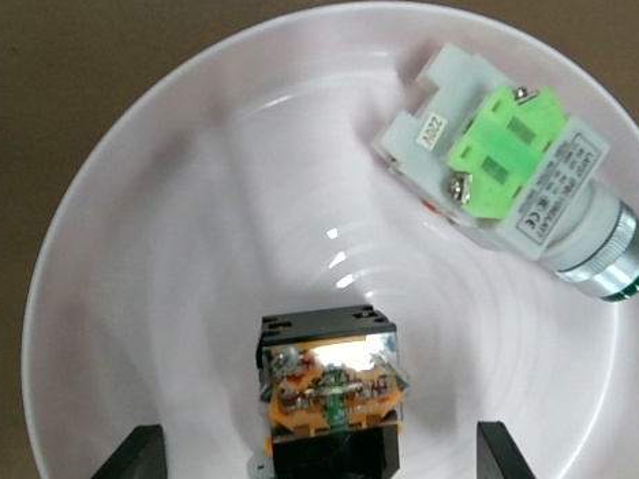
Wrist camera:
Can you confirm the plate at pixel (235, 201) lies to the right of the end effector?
No.
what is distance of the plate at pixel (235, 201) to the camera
14.2 centimeters.
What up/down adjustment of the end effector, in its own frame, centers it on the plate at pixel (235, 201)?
7.2 centimeters up.
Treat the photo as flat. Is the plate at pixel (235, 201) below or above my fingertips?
Above.
